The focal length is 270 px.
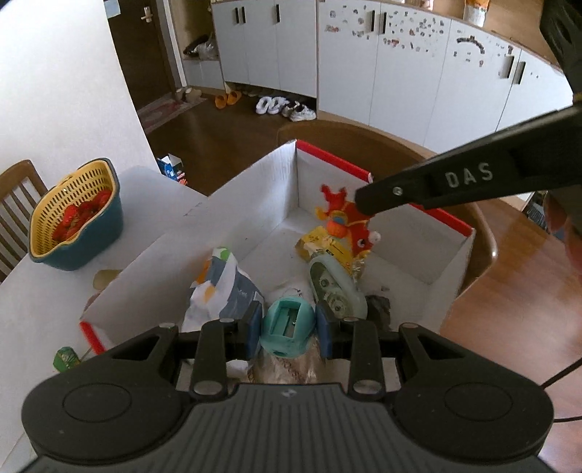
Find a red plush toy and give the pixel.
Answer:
[344,215]

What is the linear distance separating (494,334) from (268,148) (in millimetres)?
1713

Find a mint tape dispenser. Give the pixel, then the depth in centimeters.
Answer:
(337,287), 25.4 centimeters

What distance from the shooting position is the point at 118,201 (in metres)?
0.318

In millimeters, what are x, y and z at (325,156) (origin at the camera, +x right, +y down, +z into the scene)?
(38, -90, 272)

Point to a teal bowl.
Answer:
(78, 215)

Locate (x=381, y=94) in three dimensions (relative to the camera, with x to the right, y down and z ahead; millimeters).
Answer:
(587, -947, 1477)

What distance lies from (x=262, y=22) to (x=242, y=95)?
0.837 meters

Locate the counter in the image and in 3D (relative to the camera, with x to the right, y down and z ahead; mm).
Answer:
[153, 218], at (-205, -37, 379)

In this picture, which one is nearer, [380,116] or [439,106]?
[439,106]

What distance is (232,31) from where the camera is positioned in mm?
1687

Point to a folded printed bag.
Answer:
(222,291)

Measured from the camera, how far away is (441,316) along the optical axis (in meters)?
0.175

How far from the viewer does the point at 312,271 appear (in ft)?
0.907

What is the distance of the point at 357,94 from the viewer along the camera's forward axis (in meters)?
1.581

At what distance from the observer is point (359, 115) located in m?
1.696

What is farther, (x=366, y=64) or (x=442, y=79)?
(x=366, y=64)

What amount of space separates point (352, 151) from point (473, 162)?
42.3 cm

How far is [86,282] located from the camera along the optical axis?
314mm

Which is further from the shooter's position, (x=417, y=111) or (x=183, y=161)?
(x=183, y=161)

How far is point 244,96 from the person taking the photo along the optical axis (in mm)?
2271

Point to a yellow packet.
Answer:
(326, 244)

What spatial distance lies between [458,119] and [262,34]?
4.901 ft
